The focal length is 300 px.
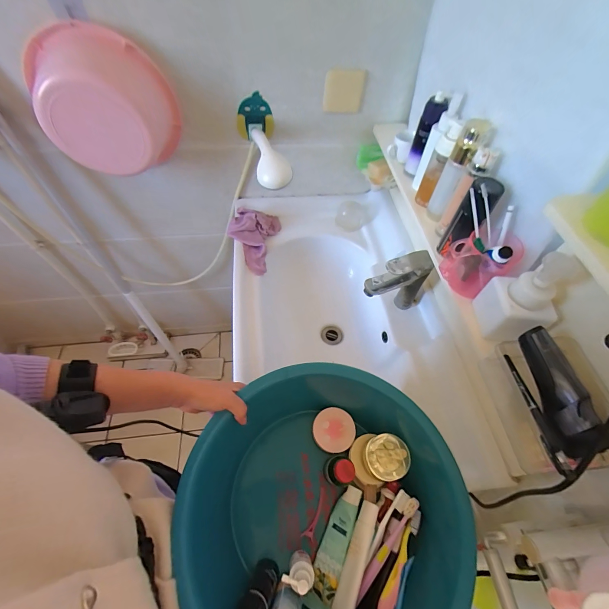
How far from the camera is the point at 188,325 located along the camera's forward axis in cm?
158.8

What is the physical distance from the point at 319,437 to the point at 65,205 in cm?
92.3

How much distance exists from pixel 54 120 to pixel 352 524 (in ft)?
2.94

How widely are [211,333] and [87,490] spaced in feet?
4.79

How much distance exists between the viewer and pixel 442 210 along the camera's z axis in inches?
22.13

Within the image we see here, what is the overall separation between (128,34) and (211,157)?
0.34 meters

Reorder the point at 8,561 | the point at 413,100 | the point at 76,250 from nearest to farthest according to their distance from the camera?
the point at 8,561, the point at 413,100, the point at 76,250

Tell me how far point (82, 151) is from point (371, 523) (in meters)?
0.88

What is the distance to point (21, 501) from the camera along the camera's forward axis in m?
0.20

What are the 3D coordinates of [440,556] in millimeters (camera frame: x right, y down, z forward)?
(182, 337, 405)

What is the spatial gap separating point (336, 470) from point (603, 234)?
417 mm

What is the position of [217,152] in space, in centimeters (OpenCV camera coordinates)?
(-24.5, -42.9, 85.4)

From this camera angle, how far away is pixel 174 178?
2.886ft

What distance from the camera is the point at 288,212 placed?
963mm

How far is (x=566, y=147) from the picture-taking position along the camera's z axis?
342 millimetres

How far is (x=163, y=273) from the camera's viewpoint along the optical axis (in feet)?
4.01

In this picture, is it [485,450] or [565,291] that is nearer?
[565,291]

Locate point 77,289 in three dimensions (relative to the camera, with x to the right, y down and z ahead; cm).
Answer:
(-92.6, -5.9, 123.7)

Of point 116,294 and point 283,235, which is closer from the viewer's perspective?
point 283,235

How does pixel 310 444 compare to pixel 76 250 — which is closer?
pixel 310 444

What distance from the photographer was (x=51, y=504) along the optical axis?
8.65 inches

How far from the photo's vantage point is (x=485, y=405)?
0.55 metres

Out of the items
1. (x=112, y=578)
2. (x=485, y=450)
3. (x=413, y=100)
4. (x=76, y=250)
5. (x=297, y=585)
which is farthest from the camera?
(x=76, y=250)
